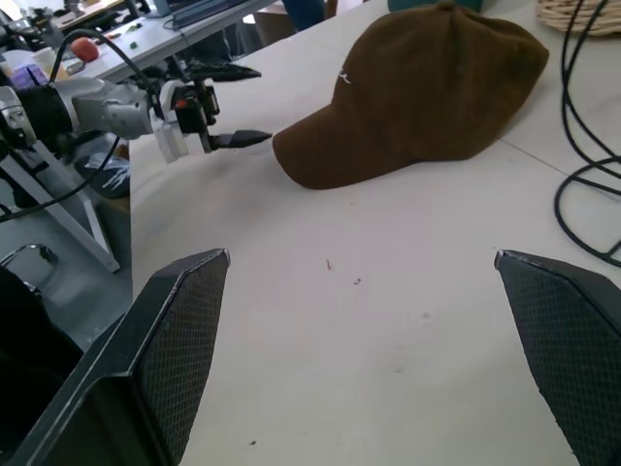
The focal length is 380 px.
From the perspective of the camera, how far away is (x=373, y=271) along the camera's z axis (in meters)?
0.32

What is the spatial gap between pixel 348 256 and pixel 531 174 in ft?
0.59

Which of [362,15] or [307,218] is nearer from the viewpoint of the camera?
[307,218]

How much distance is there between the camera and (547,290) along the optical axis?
0.08m

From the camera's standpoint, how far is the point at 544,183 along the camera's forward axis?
0.33 metres

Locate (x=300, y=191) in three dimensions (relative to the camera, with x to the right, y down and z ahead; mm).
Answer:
(-6, -46, 425)

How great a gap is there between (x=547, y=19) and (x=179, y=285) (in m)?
0.58

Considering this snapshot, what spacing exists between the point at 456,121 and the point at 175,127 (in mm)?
298

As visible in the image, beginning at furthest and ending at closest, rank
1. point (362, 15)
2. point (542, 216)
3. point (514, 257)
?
point (362, 15) → point (542, 216) → point (514, 257)

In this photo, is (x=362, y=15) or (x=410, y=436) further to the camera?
(x=362, y=15)

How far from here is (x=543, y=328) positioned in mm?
81

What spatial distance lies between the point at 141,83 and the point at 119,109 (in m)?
0.04

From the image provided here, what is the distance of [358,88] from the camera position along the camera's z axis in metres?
0.38

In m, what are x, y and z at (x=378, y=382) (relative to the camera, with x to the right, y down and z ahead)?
(0.048, 0.097, 0.249)

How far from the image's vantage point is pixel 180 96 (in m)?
0.43

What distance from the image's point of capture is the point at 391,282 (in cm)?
30.3

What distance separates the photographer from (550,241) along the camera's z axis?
284 mm

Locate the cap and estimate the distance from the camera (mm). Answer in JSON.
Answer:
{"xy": [438, 87], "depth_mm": 362}
